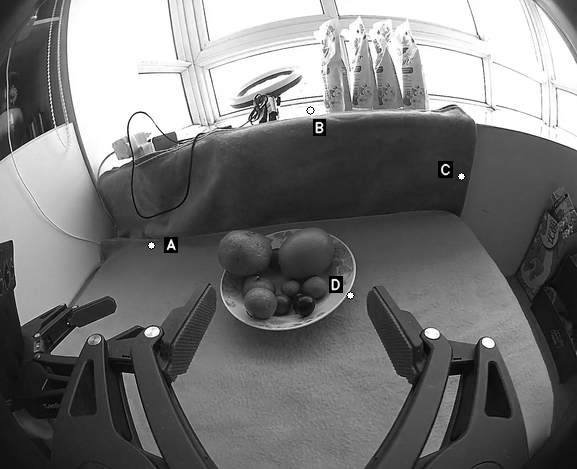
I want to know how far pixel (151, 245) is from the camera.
Approximately 452 millimetres

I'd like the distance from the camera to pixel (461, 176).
Approximately 294 millimetres

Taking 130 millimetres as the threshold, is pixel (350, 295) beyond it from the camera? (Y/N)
Y

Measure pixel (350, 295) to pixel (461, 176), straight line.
Approximately 286 millimetres

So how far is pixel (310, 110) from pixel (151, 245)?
Approximately 800 millimetres

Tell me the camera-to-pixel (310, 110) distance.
Approximately 862 millimetres

